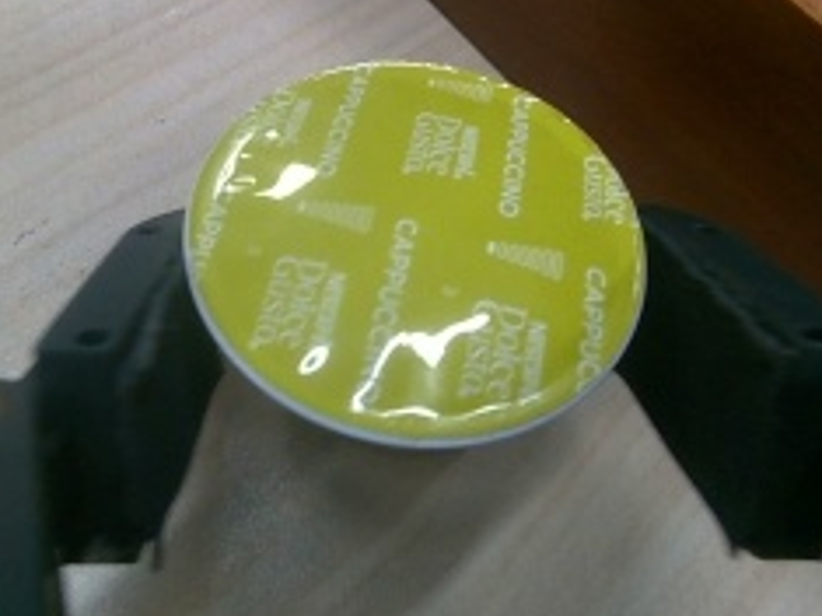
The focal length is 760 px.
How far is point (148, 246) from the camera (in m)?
0.084
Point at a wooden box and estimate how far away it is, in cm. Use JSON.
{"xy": [687, 29], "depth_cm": 10.4}
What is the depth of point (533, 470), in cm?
11.4
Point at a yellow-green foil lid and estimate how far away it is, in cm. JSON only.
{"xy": [414, 246], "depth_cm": 7.7}
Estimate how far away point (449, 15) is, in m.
0.147
